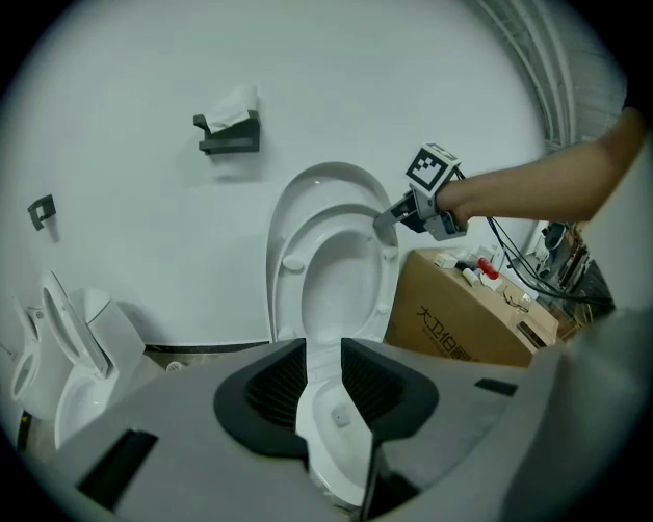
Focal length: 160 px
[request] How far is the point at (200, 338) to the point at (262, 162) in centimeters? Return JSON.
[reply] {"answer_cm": 95.2}
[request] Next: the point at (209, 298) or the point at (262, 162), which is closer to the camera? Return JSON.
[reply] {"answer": "point at (262, 162)"}
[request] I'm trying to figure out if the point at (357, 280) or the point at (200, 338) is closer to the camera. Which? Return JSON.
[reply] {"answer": "point at (357, 280)"}
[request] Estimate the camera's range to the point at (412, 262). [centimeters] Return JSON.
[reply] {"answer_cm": 79.9}
